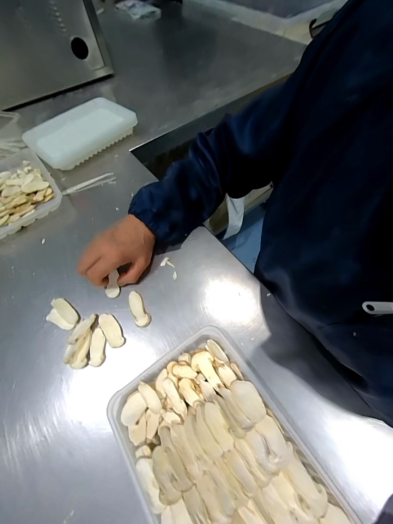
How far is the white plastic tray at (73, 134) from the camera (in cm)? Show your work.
Opposite edges: (38, 156), (128, 109)
Actual span ~ 25.7 cm
Span in pixels = sqrt((128 - 38)**2 + (156 - 109)**2) = 102 px
Focal length ~ 210 px
Distance = focal length * actual span / span in pixels = 210 * 25.7 / 102 = 52.9 cm
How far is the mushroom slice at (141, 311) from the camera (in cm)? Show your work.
Opposite edges: (131, 291), (145, 327)
Actual span ~ 5.8 cm
Span in pixels = sqrt((145 - 131)**2 + (327 - 291)**2) = 39 px
Distance = focal length * actual span / span in pixels = 210 * 5.8 / 39 = 31.2 cm
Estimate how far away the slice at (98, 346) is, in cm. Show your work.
Opposite edges: (98, 326), (96, 367)
Actual span ~ 5.7 cm
Span in pixels = sqrt((98 - 96)**2 + (367 - 326)**2) = 41 px
Distance = focal length * actual span / span in pixels = 210 * 5.7 / 41 = 29.2 cm
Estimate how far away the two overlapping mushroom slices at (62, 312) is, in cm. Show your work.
Opposite edges: (50, 303), (79, 320)
Actual span ~ 4.9 cm
Span in pixels = sqrt((79 - 50)**2 + (320 - 303)**2) = 34 px
Distance = focal length * actual span / span in pixels = 210 * 4.9 / 34 = 30.3 cm
